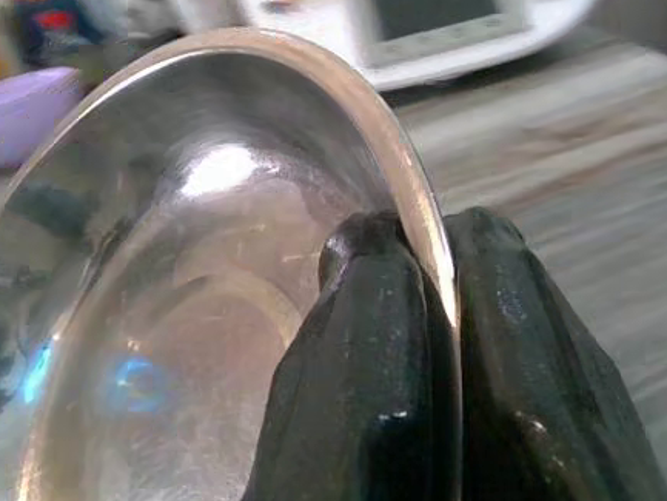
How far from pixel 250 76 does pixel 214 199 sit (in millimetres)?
45

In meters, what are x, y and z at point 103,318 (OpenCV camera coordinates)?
(-0.063, 0.019, 0.180)

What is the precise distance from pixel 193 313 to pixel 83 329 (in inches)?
1.52

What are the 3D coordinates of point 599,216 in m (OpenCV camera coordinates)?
(0.112, -0.014, 0.254)

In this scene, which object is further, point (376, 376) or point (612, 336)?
point (612, 336)

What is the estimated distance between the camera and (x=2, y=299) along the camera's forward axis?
17.6 cm

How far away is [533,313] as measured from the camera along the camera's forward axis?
69 millimetres

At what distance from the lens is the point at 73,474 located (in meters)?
0.169

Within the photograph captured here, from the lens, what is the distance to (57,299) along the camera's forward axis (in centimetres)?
18.2

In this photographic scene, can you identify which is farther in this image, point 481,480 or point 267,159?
point 267,159

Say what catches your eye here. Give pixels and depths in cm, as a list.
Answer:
- plate (174, 341): 16.5 cm

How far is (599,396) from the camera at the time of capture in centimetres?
6.2

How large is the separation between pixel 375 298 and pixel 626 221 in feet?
0.689

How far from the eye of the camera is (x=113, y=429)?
16.9 cm

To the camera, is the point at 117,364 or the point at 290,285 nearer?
the point at 290,285

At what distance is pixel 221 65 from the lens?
13.1cm

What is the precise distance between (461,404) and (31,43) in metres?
0.677

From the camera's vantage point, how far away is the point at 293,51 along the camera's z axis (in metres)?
0.112
